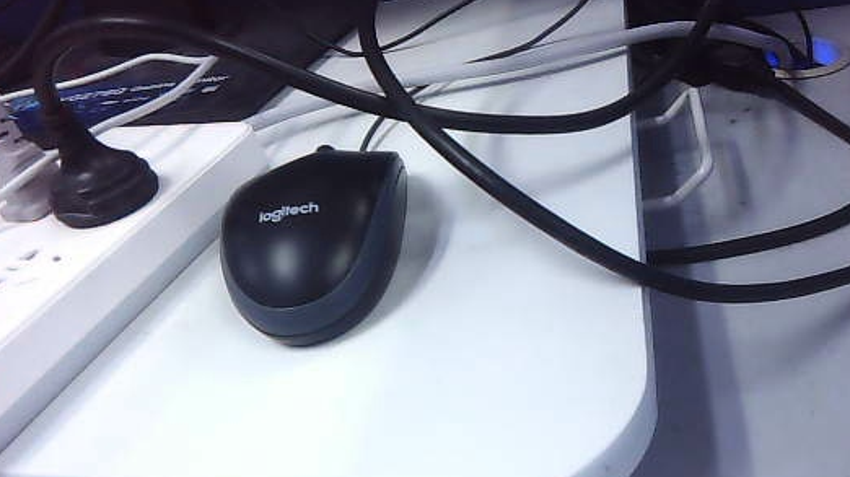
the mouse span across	58 millimetres
